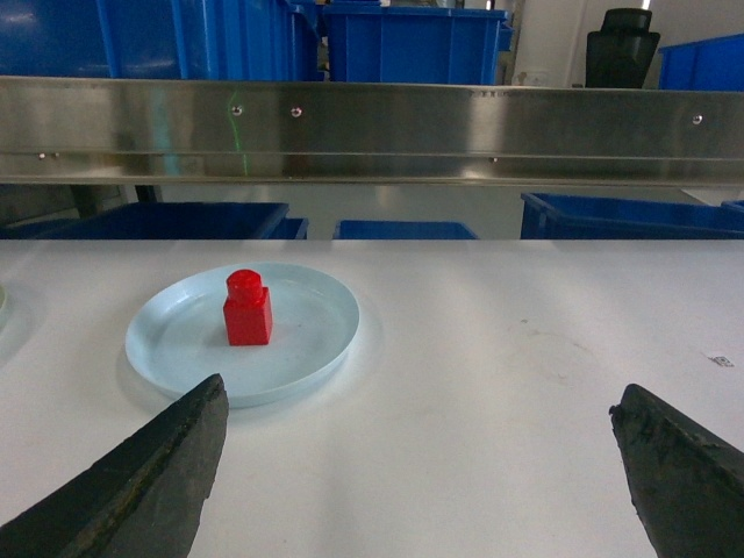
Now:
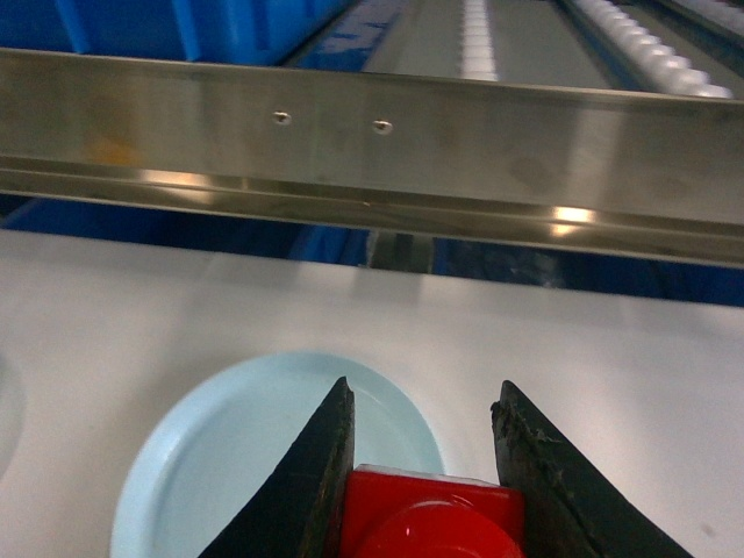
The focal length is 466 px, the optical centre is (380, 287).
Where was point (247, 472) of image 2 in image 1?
[216, 324]
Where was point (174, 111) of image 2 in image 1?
[169, 109]
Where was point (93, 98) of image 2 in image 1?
[116, 104]
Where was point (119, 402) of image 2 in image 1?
[112, 308]
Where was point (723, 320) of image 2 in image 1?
[529, 245]
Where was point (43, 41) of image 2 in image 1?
[90, 72]
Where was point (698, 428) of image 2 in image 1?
[517, 286]
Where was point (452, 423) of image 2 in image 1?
[359, 295]
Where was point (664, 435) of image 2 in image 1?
[496, 290]
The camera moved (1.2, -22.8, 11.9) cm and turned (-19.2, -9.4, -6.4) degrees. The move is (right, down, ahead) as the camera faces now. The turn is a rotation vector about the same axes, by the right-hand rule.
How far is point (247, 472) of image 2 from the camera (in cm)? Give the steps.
Match in image 1: (216, 324)
Lens distortion: small
With the camera's turn undone = (216, 324) rotated by (19.2, 9.4, 6.4) degrees = (300, 152)
Disparity in y = 152 - 472 = -320 px
Pixels from centre = 152 - 287 = -135 px
Depth = (focal length * move down - pixels from centre * move ahead) / disparity = (466 * (-22.8) - (-135) * 11.9) / (-320) = (-10624.8 - (-1606.5)) / (-320) = -9018.3 / (-320) = 28.2 cm
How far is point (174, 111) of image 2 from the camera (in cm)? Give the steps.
Match in image 1: (169, 109)
Lens distortion: small
With the camera's turn undone = (169, 109) rotated by (19.2, 9.4, 6.4) degrees = (254, -109)
Disparity in y = -109 - 111 = -220 px
Pixels from centre = -109 - 287 = -396 px
Depth = (focal length * move down - pixels from centre * move ahead) / disparity = (466 * (-22.8) - (-396) * 11.9) / (-220) = (-10624.8 - (-4712.4)) / (-220) = -5912.4 / (-220) = 26.9 cm
